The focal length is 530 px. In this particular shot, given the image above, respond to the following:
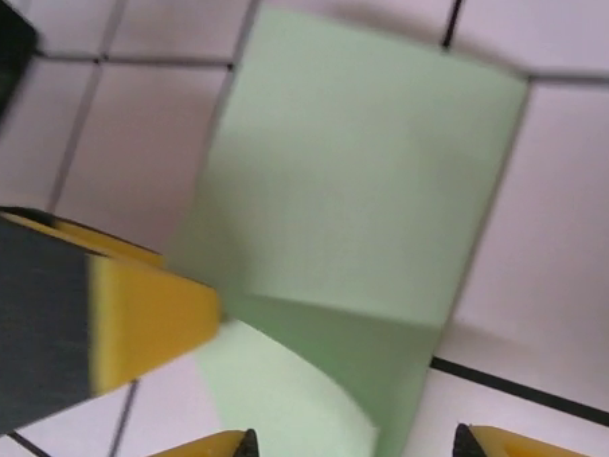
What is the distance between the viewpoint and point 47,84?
0.329 metres

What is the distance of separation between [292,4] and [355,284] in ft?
0.435

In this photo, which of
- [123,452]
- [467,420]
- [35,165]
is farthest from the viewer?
[35,165]

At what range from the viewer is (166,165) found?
0.846ft

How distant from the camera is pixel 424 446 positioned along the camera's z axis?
16.3cm

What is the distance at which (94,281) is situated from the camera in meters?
0.133

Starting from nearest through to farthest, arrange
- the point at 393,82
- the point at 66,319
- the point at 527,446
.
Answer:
the point at 527,446
the point at 66,319
the point at 393,82

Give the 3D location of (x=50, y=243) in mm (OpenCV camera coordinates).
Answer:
(-61, 4, 133)

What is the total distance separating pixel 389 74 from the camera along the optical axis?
0.632 ft

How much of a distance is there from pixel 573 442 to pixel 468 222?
7.4 cm

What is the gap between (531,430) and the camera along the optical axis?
0.485 ft

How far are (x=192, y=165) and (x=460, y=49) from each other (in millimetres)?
126

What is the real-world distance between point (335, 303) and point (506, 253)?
60mm

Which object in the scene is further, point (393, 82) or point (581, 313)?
point (393, 82)

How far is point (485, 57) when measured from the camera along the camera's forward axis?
0.607 ft

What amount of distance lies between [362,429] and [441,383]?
32 mm

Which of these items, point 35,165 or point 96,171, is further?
point 35,165

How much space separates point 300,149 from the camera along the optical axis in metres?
0.198

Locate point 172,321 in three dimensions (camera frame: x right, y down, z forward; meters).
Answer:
(-0.036, 0.026, 0.147)

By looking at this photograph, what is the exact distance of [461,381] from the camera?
0.162 meters

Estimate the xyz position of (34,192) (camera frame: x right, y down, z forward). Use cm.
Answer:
(-15.1, -1.9, 30.9)

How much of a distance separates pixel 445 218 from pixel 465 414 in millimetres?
64

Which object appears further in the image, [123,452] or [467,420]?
[123,452]
